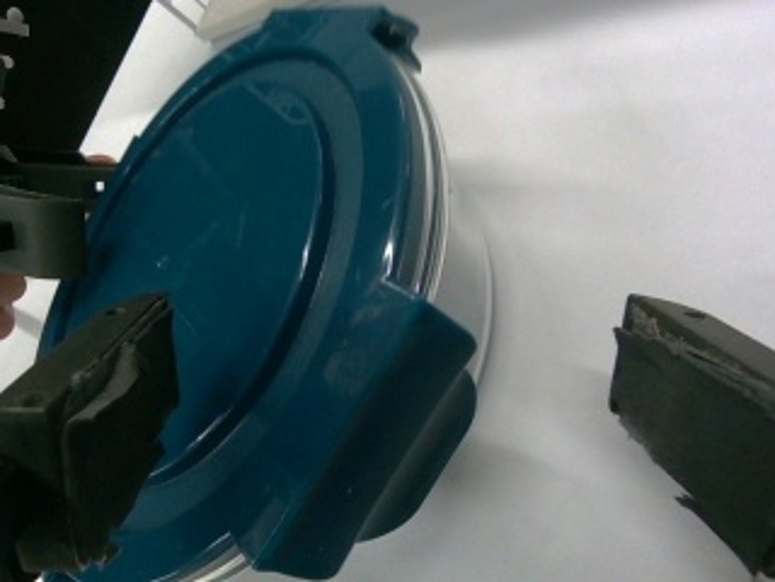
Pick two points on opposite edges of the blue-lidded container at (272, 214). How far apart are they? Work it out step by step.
Physical span ≈ 13.8 cm
Edges: (58, 299), (489, 288)
Span in the image = √((489 - 58)² + (299 - 288)²) = 431 px
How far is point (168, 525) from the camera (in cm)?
10.2
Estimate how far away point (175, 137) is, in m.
0.163
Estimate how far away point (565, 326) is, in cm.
13.5
